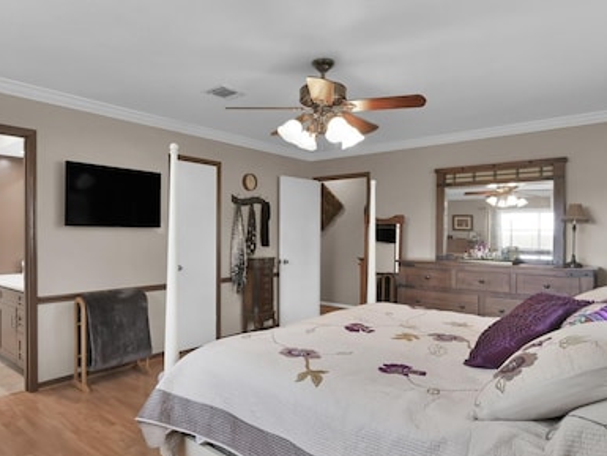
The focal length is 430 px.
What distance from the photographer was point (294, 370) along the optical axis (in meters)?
1.77

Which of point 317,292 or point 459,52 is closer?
point 459,52

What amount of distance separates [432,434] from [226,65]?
2.54 meters

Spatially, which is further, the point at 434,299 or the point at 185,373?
the point at 434,299

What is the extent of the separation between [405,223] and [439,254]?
1.83 feet

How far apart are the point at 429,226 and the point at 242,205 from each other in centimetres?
225

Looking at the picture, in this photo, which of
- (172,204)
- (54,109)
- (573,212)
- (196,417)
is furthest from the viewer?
(573,212)

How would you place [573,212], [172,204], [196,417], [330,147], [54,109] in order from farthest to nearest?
[330,147], [573,212], [54,109], [172,204], [196,417]

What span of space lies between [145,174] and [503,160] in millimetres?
3766

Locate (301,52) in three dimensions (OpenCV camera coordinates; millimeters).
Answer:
(-23, -1098, 2750)

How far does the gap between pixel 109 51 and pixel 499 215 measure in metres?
4.20

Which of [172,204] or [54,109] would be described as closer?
[172,204]

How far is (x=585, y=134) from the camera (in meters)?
4.49

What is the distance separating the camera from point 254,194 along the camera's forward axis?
5.34 metres

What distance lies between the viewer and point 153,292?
4225 mm

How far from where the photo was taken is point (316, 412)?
1536 millimetres

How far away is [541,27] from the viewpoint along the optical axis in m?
2.56

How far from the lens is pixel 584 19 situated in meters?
2.48

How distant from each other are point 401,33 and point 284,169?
341cm

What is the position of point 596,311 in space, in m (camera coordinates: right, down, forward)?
(1.11, 0.32, 1.76)

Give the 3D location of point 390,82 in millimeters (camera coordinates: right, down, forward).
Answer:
(632, -1086, 3344)

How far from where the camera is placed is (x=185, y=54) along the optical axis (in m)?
2.75

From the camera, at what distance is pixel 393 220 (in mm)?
5573
